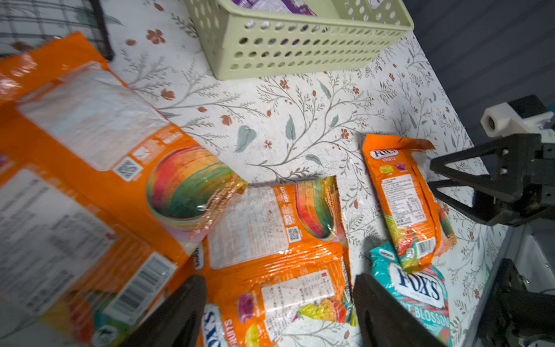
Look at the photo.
The gap between the jaw tips and the basket at (x=255, y=42) is about 7.2 inches.
Centering the claw on the teal bag at (x=419, y=289) means moving it 6.2 inches to the right and 4.6 inches down.
For the fingertips to be even with the orange candy bag at (x=417, y=221), the arm must advance 4.9 inches.
Aligning the TCP with the orange candy bag at (x=417, y=221) requires a shift to the right.
